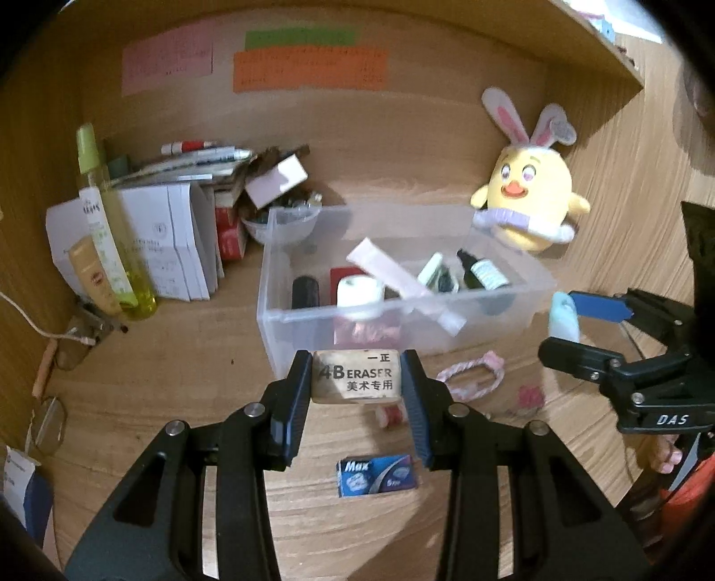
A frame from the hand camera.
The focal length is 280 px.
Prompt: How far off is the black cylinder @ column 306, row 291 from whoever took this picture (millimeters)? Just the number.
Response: 249

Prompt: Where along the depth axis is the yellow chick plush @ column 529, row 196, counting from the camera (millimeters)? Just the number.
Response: 327

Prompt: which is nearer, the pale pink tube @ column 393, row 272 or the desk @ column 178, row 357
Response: desk

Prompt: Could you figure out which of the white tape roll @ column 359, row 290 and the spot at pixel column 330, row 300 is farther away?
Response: spot at pixel column 330, row 300

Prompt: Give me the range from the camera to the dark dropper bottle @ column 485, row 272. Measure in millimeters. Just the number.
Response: 273

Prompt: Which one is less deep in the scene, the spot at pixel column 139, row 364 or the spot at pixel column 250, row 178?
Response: spot at pixel column 139, row 364

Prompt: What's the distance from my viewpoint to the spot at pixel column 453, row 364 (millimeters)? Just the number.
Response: 231

